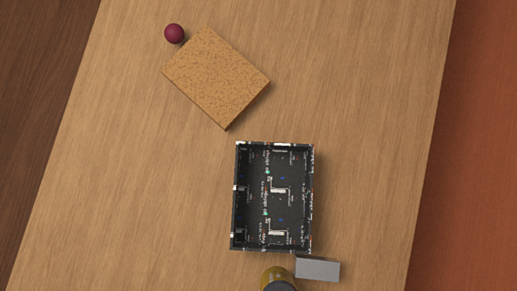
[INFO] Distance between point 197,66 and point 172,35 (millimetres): 85
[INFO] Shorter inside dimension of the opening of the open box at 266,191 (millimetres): 135
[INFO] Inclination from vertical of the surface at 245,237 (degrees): 89
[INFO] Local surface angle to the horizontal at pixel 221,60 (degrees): 0
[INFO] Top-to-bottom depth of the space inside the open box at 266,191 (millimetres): 76
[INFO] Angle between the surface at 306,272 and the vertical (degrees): 90
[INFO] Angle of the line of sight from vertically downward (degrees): 8
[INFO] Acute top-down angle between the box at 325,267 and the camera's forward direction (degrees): 83
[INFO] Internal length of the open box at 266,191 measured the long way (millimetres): 187
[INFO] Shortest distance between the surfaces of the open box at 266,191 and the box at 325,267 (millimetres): 12
